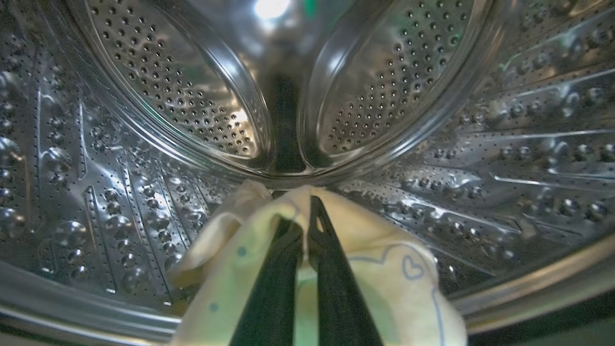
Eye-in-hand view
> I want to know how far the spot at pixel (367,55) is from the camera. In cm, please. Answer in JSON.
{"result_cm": 28.9}
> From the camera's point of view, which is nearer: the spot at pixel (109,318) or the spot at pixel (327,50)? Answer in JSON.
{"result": "spot at pixel (109,318)"}
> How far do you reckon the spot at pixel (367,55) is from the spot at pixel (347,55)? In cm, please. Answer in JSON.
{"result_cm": 2.5}
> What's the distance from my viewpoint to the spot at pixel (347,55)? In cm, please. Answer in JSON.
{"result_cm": 29.3}
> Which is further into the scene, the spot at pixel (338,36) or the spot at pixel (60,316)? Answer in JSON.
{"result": "spot at pixel (338,36)"}
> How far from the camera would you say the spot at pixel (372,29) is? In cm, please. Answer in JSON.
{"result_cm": 26.9}
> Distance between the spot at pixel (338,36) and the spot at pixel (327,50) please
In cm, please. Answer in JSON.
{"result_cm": 2.0}
